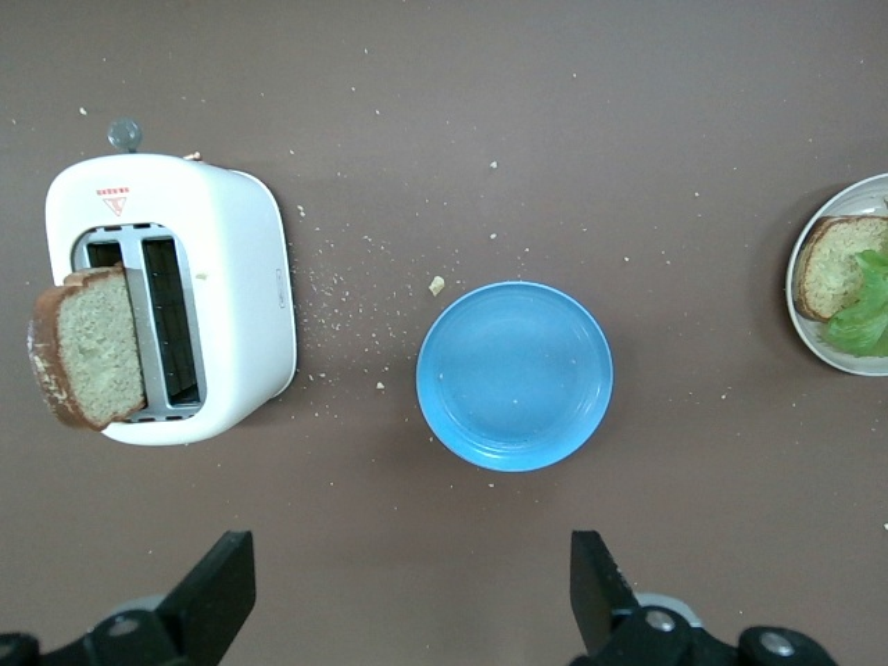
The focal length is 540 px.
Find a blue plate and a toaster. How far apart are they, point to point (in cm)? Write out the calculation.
Blue plate: at (515, 375), depth ≈ 55.9 cm
Toaster: at (237, 278), depth ≈ 41.3 cm
Gap in the image plane ≈ 24.7 cm
Depth gap = 55.9 − 41.3 = 14.6 cm
Straight-line distance = √(gap in the image plane² + depth gap²) = √(24.7² + 14.6²) = 28.7 cm
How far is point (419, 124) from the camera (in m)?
0.52
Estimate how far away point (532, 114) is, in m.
0.52
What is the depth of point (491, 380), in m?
0.56
